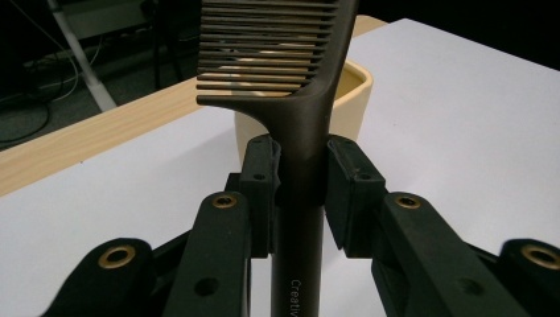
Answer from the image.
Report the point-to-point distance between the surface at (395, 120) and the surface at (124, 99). roughly 142.6 centimeters
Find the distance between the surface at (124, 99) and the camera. Depth: 141.3 centimeters.
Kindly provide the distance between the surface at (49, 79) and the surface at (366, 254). Roughly 194.2 centimeters.
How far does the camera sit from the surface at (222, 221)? About 6.7 centimeters.
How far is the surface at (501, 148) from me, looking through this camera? 31.3 centimeters or so.
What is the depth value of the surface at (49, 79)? The depth is 150.5 centimeters.
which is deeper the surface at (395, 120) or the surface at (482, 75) That would be the surface at (482, 75).
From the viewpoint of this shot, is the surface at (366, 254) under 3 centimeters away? no
